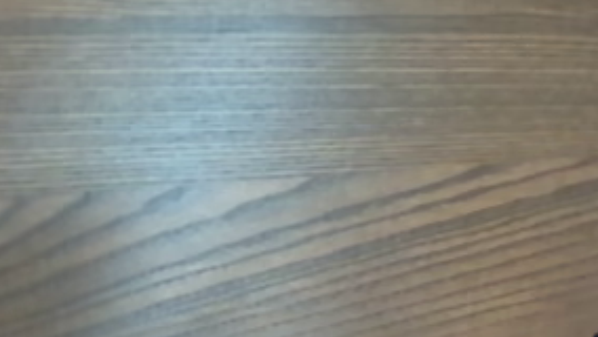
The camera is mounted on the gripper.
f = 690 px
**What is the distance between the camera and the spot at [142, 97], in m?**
0.354 m

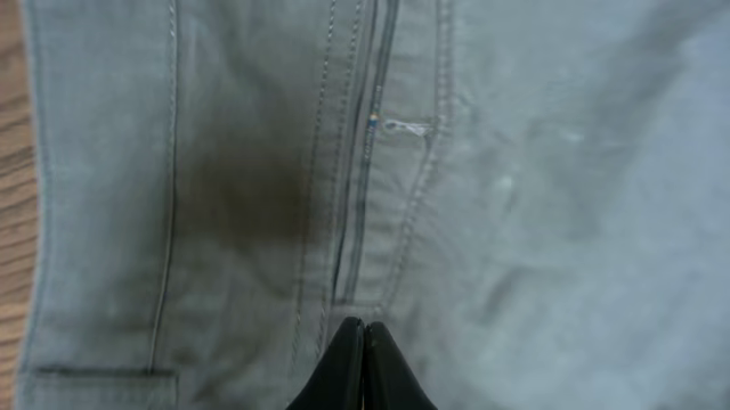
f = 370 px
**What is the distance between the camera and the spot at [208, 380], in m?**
0.144 m

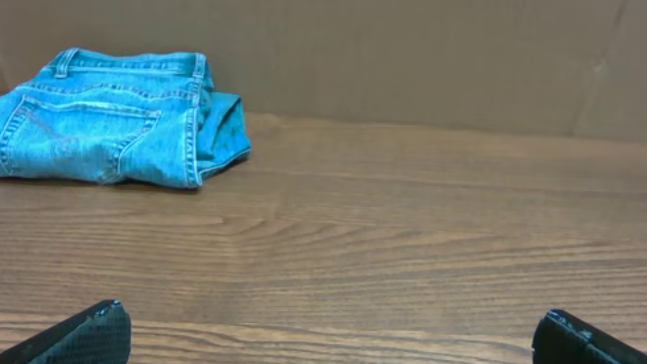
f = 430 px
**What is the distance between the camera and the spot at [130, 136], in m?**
0.426 m

